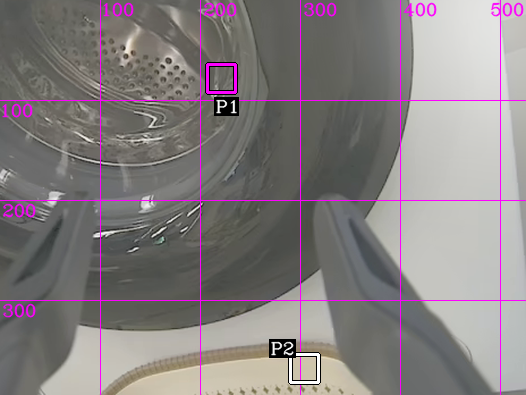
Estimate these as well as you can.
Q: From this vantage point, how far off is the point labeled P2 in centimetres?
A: 54.5 centimetres
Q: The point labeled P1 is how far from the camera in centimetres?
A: 42.8 centimetres
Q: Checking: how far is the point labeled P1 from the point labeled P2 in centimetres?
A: 27.9 centimetres
